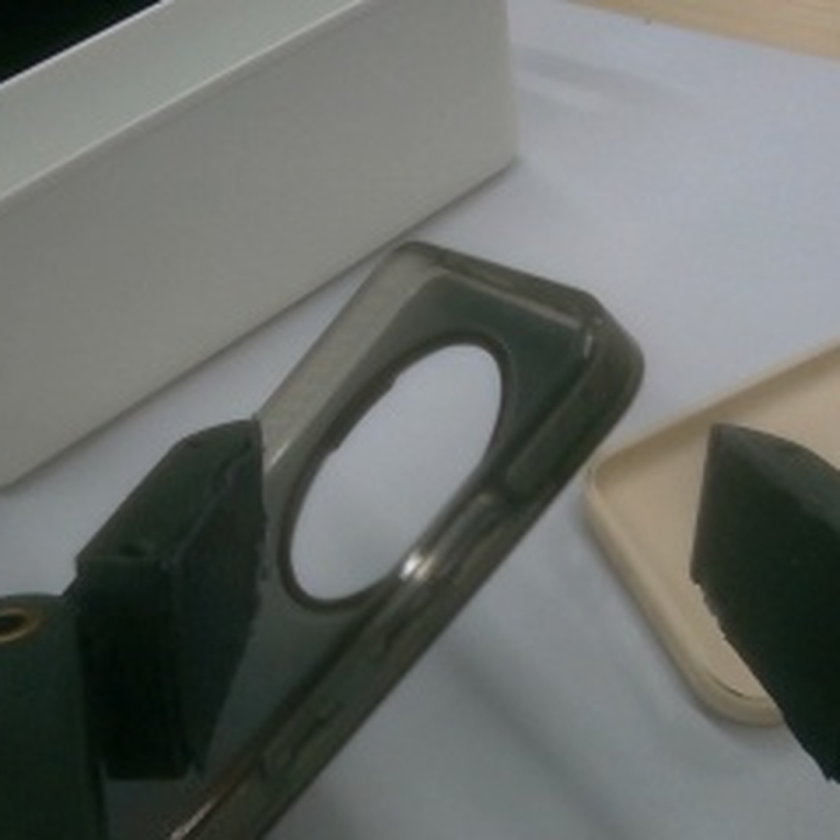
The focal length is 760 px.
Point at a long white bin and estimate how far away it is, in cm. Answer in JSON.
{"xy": [22, 260], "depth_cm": 23.3}
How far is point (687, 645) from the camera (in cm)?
17.8
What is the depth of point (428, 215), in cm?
31.7
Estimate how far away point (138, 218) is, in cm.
24.6
